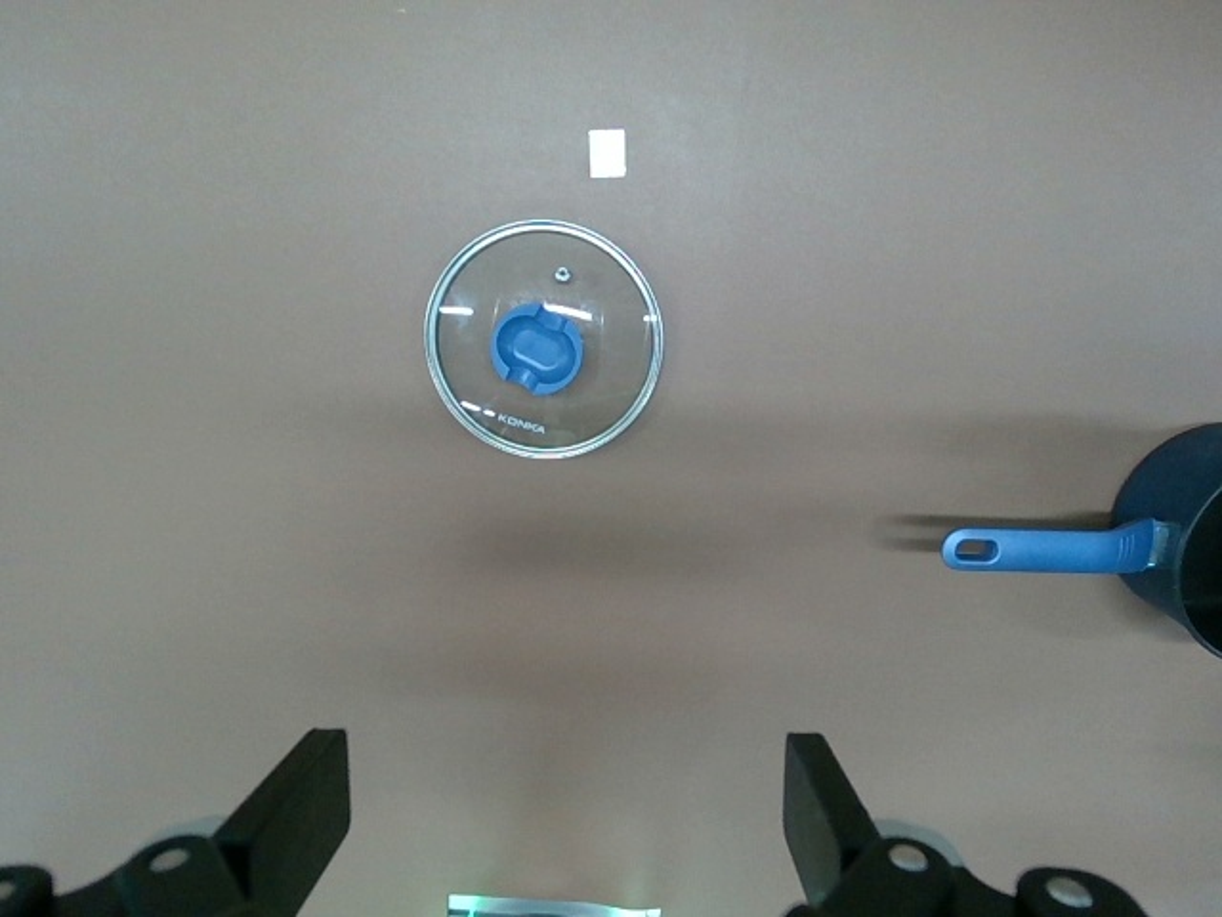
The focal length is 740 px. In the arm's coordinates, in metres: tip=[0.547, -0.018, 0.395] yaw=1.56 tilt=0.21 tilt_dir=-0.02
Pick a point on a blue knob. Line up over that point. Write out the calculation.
Blue knob: at (537, 342)
Where the gripper would land: (603, 394)
Offset right in the image ≈ -0.043 m
Offset up in the image ≈ 0.042 m
Image right, in the arm's axes = (cos(yaw), sin(yaw)) = (cos(1.56), sin(1.56)) = (0.011, 1.000)
Image up, in the arm's axes = (-sin(yaw), cos(yaw)) = (-1.000, 0.011)
Move = offset right · image right + offset up · image up = -0.043 · (0.011, 1.000) + 0.042 · (-1.000, 0.011) = (-0.042, -0.043) m
Target = tip + move = (0.547, -0.018) + (-0.042, -0.043) = (0.505, -0.061) m
Length of the move = √((-0.042)² + (-0.043)²) = 0.060 m
Lined up to begin with (within 0.02 m)? 0.060 ≥ 0.02, so no
